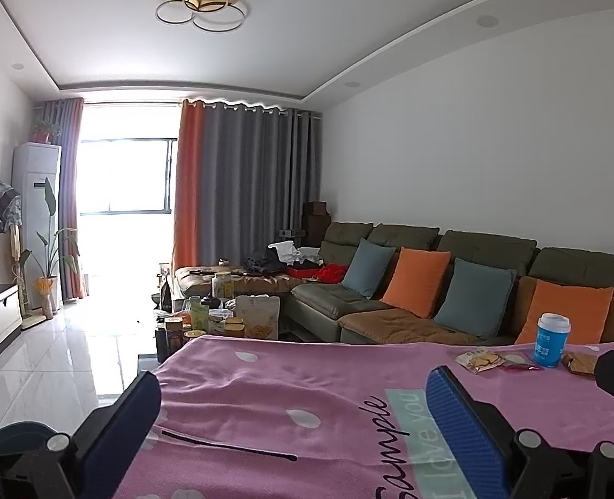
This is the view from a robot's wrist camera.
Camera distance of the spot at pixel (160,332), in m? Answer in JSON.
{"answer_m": 1.129}
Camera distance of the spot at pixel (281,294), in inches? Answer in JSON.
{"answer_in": 100.0}
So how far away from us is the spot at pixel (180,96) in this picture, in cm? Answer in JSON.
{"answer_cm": 344.8}
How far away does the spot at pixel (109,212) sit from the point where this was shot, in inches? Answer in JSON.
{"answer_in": 135.1}
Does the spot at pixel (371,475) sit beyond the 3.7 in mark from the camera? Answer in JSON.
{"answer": true}
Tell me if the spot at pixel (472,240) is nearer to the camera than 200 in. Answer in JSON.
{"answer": true}
